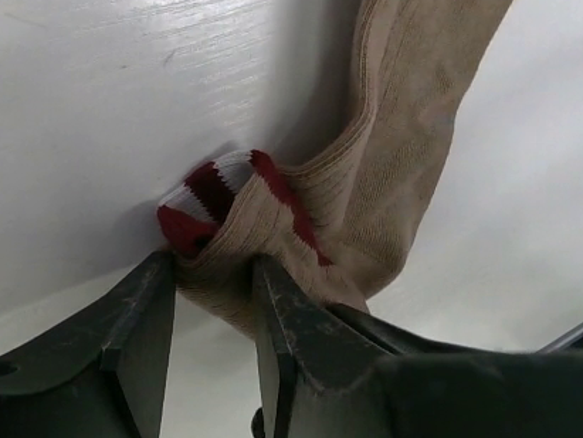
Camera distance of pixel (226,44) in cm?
12.8 cm
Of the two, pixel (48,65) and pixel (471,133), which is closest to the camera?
pixel (48,65)
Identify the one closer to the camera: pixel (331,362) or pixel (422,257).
pixel (331,362)
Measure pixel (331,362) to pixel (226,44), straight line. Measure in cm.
8.2 cm
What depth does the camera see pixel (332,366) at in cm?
7.5 cm
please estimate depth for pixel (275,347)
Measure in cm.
8.6 cm
